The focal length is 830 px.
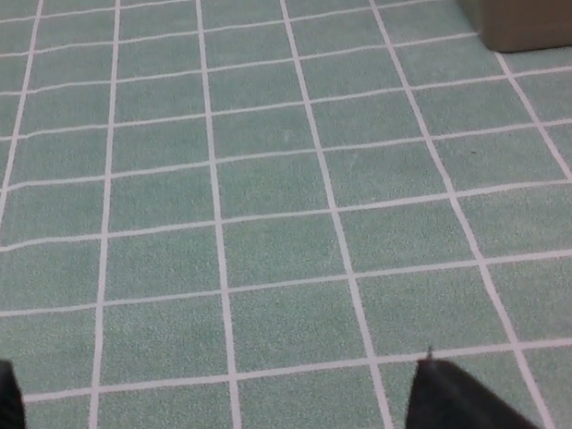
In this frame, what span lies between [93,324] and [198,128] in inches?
4.91

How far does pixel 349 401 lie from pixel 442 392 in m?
0.181

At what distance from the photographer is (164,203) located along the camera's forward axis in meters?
0.361

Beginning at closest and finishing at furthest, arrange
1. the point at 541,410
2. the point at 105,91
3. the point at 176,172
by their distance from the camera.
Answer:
1. the point at 541,410
2. the point at 176,172
3. the point at 105,91

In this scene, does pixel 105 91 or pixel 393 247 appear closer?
pixel 393 247

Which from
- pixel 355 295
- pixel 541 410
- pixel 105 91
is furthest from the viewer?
pixel 105 91

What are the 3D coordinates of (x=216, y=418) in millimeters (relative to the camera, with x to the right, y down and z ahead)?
(-23, 69, 280)

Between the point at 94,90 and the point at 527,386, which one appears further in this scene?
the point at 94,90

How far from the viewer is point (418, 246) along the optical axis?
0.334 m

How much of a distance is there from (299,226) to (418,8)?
18.3 centimetres

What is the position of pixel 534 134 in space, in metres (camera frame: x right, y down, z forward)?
(0.108, -0.035, 0.382)

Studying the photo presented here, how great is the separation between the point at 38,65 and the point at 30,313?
188 millimetres

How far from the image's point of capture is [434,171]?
0.366 meters

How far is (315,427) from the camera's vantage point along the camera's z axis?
0.276 meters

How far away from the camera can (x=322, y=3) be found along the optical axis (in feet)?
1.583

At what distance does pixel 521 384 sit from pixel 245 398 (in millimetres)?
91

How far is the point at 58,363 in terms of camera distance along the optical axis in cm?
29.9

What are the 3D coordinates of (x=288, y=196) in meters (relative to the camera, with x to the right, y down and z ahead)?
(0.001, -0.008, 0.359)

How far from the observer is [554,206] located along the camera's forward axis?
1.140 ft

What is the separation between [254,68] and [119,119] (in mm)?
77

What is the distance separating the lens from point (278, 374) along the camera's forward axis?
29.2 centimetres

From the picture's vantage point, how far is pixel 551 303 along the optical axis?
311mm
